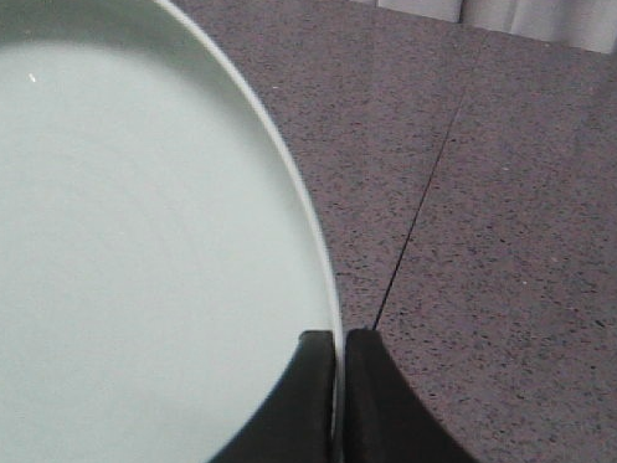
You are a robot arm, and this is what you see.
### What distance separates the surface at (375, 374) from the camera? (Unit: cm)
10 cm.

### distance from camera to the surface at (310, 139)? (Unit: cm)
48 cm.

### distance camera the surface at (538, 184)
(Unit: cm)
45 cm.

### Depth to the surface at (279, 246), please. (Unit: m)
0.14 m.

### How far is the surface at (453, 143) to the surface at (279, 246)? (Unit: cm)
38 cm.

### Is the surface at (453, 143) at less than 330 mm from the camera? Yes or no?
No.

